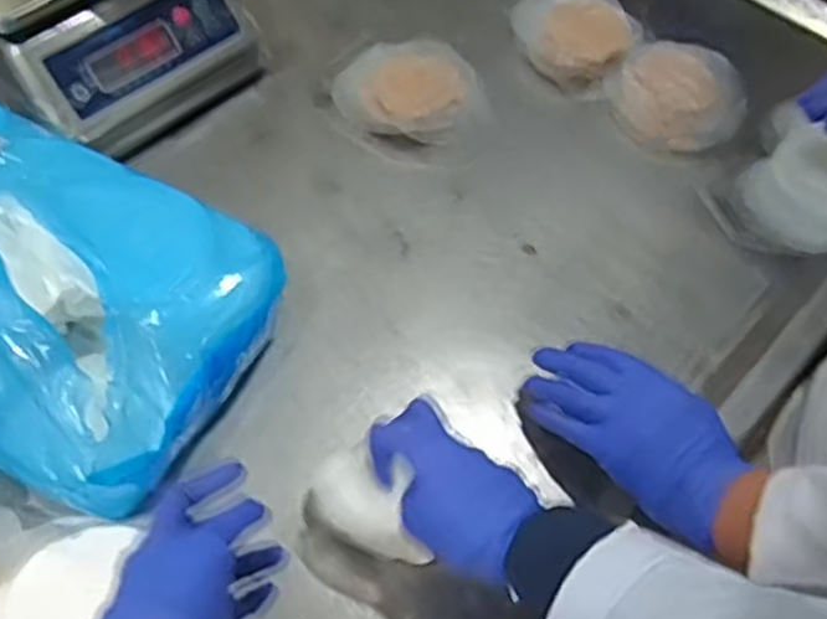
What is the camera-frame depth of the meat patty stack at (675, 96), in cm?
86.8
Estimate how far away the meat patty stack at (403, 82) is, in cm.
84.4
